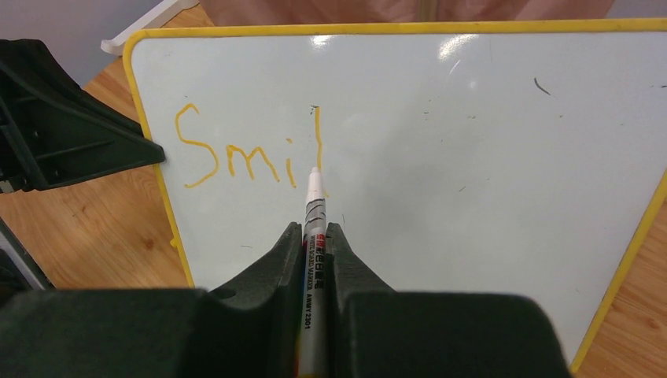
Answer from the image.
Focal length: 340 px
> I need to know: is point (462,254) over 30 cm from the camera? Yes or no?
No
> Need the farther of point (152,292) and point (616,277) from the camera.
Point (616,277)
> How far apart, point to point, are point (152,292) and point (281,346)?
Roughly 4.5 cm
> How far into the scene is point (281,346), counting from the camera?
Roughly 7.3 cm
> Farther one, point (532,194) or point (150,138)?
Point (150,138)
